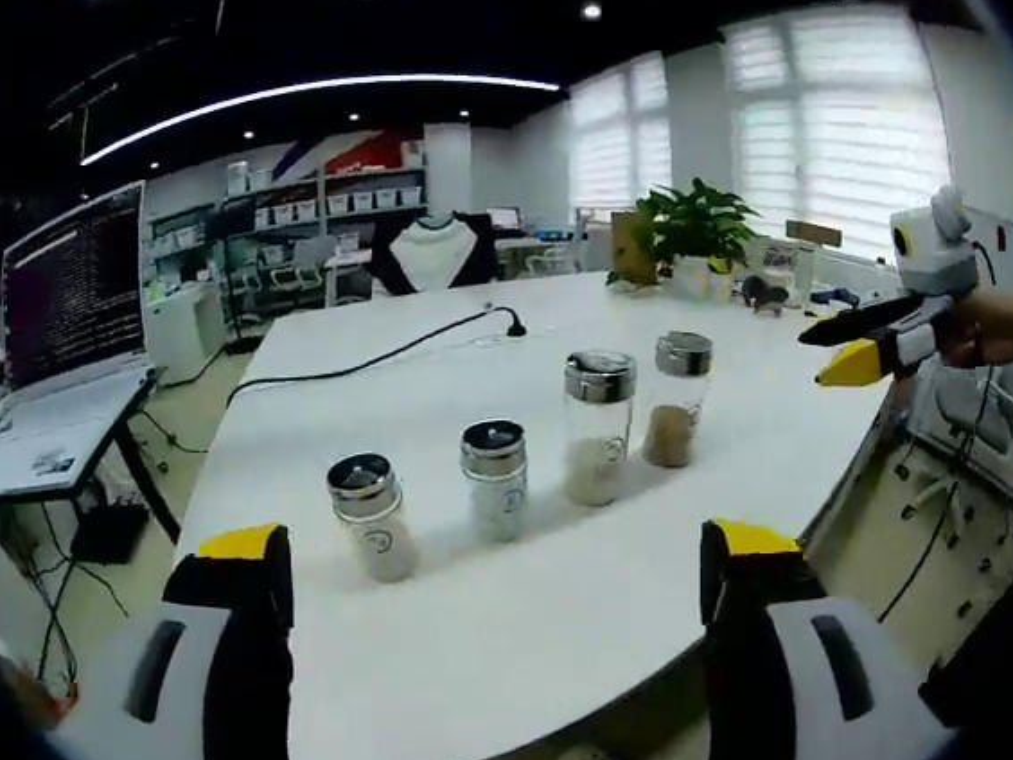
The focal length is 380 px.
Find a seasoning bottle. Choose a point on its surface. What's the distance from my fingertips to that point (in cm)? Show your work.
Where the fingertips would meet: at (491, 509), depth ≈ 12.4 cm
Seasoning bottle: at (600, 376), depth ≈ 25.5 cm
Ahead = object depth - fingertip depth = 25.5 - 12.4 = 13.1 cm
Right of the fingertips ≈ 7.3 cm
Down from the fingertips ≈ -4.1 cm
Total distance = √(ahead² + right² + down²) = √(13.1² + 7.3² + (-4.1)²) = 15.5 cm
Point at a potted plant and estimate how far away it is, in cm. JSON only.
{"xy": [695, 230], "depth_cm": 92.5}
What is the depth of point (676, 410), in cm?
31.3
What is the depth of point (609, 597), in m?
0.208
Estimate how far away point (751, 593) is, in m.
0.060
